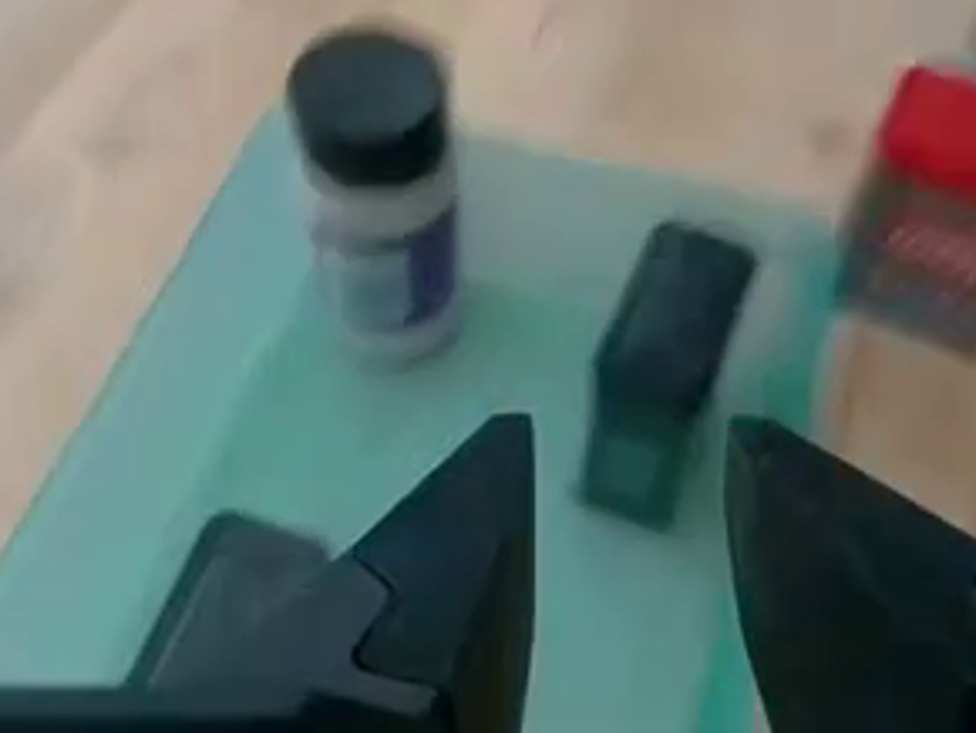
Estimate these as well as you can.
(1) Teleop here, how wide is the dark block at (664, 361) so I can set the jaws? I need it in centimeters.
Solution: Maybe 3.1 centimeters.
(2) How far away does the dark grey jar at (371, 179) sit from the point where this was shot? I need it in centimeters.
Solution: Estimated at 29.6 centimeters.
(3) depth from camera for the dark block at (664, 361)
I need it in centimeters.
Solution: That's 28.2 centimeters.
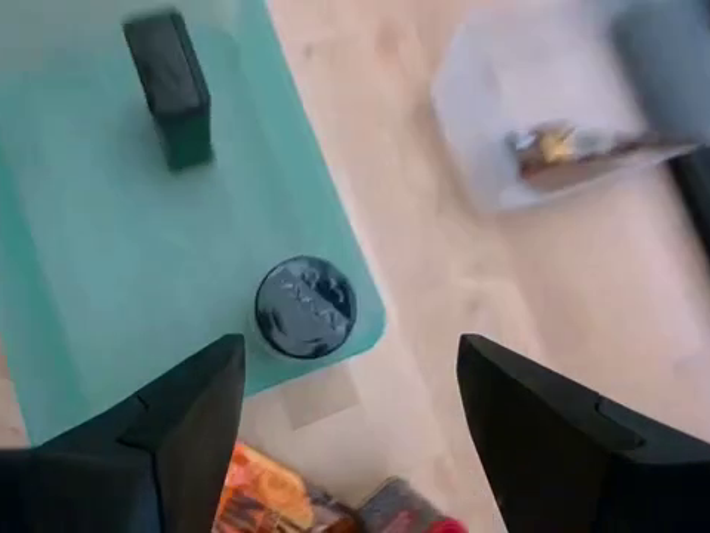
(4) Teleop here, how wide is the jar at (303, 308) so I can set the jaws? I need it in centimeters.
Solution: Maybe 4.4 centimeters.
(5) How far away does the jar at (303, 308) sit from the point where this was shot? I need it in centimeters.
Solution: Estimated at 20.3 centimeters.
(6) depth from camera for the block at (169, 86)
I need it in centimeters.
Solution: That's 24.0 centimeters.
